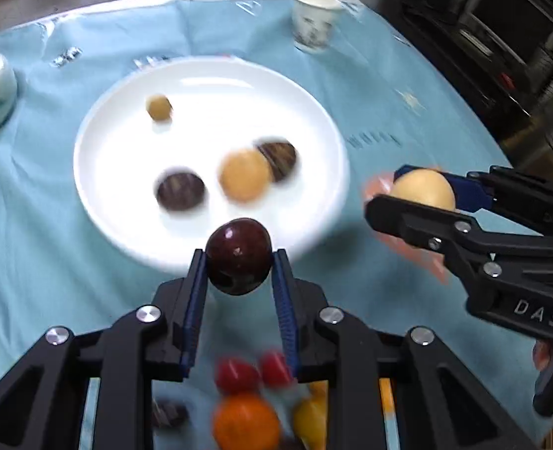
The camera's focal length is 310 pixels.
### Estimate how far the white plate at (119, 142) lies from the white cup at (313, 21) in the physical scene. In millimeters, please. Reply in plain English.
A straight line from the white cup at (313, 21) to the white plate at (119, 142) would be 312 millimetres long.

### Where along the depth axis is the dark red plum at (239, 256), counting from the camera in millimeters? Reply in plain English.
The dark red plum at (239, 256) sits 111 millimetres from the camera.

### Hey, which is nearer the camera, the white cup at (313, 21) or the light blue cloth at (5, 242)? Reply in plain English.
Between the white cup at (313, 21) and the light blue cloth at (5, 242), the one closer to the camera is the light blue cloth.

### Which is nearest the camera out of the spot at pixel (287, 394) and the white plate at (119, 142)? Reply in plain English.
Of the spot at pixel (287, 394) and the white plate at (119, 142), the one in front from the camera's view is the spot at pixel (287, 394).

